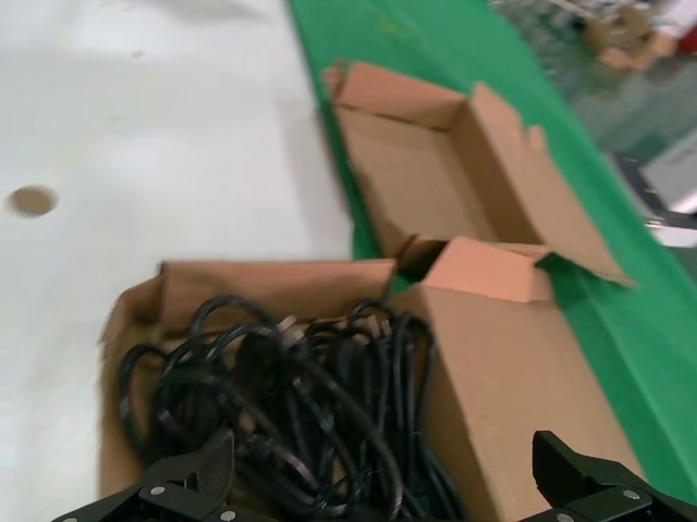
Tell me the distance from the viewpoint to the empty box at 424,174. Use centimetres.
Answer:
Roughly 51.3 cm.
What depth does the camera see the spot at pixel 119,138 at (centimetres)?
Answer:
36.2 cm from the camera.
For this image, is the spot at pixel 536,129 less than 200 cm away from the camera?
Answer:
Yes
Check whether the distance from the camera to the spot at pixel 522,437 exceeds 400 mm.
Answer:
No
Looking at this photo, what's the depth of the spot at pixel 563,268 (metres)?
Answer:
Roughly 0.503 m.
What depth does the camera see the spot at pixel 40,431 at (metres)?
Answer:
Depth: 0.235 m.
